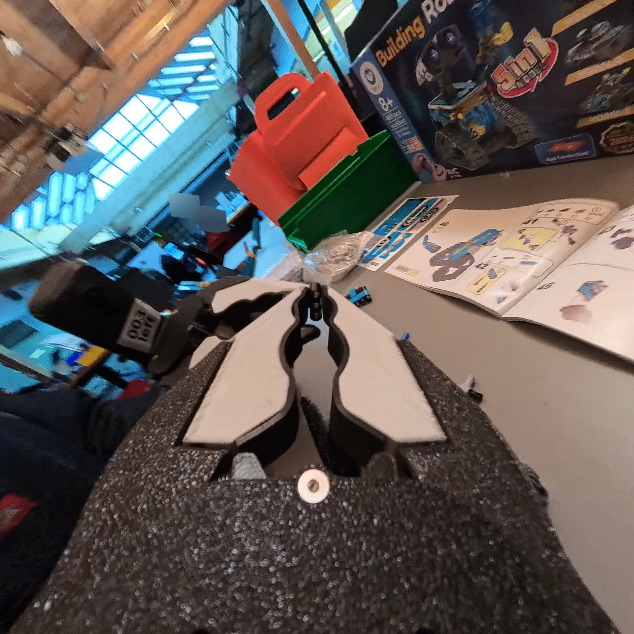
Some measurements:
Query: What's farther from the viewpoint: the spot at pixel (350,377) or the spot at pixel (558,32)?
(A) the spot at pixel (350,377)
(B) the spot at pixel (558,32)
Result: B
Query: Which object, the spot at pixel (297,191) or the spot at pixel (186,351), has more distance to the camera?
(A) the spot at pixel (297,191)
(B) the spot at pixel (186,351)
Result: A
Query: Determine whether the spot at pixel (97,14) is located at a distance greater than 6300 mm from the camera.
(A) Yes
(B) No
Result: B
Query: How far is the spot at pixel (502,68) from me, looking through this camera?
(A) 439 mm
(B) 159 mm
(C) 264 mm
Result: C
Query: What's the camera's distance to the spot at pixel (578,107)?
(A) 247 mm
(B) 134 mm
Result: A
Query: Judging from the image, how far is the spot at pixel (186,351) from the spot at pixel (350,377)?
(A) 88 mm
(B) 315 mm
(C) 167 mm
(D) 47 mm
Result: C
